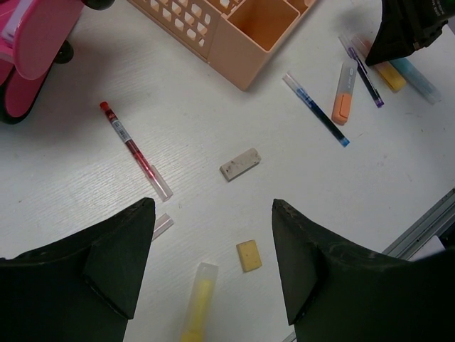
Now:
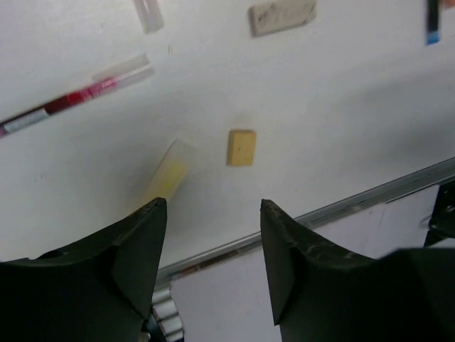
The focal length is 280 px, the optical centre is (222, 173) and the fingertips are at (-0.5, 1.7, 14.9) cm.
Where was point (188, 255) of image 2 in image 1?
out of view
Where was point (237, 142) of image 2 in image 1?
[243, 250]
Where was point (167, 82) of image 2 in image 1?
[183, 225]
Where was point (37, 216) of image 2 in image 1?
out of view
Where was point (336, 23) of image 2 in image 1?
[276, 156]
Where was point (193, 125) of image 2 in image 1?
[208, 250]
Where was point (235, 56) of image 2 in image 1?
[221, 196]
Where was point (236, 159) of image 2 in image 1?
[248, 264]
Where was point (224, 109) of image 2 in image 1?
[226, 231]
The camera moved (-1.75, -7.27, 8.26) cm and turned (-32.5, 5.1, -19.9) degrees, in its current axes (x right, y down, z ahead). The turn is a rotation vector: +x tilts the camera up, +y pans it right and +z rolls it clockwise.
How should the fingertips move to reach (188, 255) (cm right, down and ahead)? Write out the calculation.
Same point in image 1: out of view, so can't triangulate
Estimated depth ≈ 30.1 cm
Right of the camera = (x - centre x) · depth / focal length = (188 - 222) · 30.1 / 280 = -3.7 cm
Down from the camera = (y - centre y) · depth / focal length = (255 - 173) · 30.1 / 280 = 8.8 cm
Offset = (right, down, depth) - fingertips = (-3.7, 8.8, 30.1) - (-0.5, 1.7, 14.9) = (-3.2, 7.1, 15.2) cm
Would closing now pinch that exact spot? no
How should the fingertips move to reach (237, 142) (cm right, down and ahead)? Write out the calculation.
Same point in image 1: (243, 250)
Lens distortion: small
With the camera's turn undone = (243, 250) rotated by (32.5, -5.1, 19.9) degrees = (218, 88)
Disparity in y = 88 - 142 = -54 px
Pixels from centre = 88 - 173 = -85 px
Depth = (focal length · move down - pixels from centre · move ahead) / disparity = (280 · (-7.27) - (-85) · 8.26) / (-54) = (-2035.6 - (-702.1)) / (-54) = -1333.5 / (-54) = 24.7 cm
Right of the camera = (x - centre x) · depth / focal length = (237 - 222) · 24.7 / 280 = 1.3 cm
Down from the camera = (y - centre y) · depth / focal length = (142 - 173) · 24.7 / 280 = -2.7 cm
Offset = (right, down, depth) - fingertips = (1.3, -2.7, 24.7) - (-0.5, 1.7, 14.9) = (1.8, -4.4, 9.8) cm
Would closing now pinch that exact spot? no
